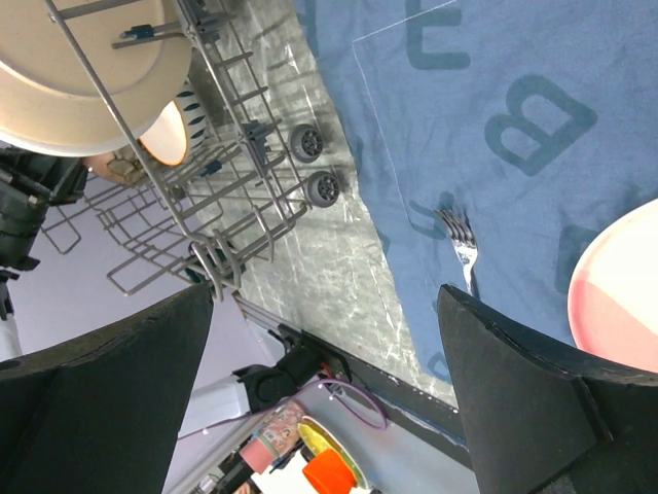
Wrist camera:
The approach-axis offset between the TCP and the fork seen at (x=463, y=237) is 13 cm.
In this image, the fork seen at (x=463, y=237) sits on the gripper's right.
